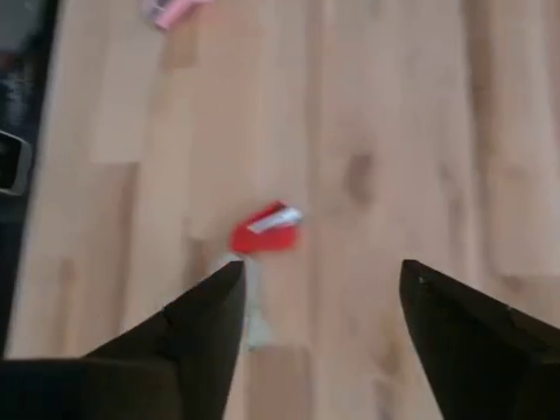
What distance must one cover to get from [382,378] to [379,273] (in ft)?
0.185

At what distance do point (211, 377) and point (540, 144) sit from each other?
0.214 metres

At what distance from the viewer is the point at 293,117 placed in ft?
0.810

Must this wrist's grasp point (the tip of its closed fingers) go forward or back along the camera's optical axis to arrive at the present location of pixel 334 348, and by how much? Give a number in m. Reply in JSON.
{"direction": "forward", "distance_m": 0.104}

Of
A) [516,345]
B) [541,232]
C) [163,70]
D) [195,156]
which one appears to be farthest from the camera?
[163,70]

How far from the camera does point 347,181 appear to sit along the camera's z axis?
0.229m

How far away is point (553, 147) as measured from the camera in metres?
0.201

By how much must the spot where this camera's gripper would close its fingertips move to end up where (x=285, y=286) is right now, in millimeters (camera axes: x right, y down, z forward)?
(-10, 27, 119)

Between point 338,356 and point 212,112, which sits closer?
point 338,356

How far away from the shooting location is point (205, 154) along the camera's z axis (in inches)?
10.20

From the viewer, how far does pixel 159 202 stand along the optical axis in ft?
0.860

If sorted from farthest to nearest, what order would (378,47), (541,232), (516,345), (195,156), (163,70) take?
(163,70), (195,156), (378,47), (541,232), (516,345)

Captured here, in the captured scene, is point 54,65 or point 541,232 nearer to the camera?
point 541,232

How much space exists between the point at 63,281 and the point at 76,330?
0.119 ft

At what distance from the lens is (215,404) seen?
0.079 metres

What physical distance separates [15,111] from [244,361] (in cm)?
26.7

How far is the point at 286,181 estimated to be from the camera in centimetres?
24.0

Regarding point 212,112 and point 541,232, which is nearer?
point 541,232

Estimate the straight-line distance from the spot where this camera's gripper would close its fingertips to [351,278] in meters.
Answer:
0.114

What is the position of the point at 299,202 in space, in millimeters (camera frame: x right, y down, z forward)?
(12, -5, 235)

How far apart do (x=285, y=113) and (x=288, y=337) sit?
141 mm

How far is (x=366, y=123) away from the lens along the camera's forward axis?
232 millimetres

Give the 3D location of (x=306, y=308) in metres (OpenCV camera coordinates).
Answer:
(0.016, 0.058, 0.222)

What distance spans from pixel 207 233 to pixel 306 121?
97mm

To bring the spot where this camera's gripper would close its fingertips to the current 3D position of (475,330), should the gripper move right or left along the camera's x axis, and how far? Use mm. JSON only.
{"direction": "right", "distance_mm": 23}

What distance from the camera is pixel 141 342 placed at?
0.063 metres

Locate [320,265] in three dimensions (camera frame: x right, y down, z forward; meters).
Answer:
(0.024, 0.033, 0.224)
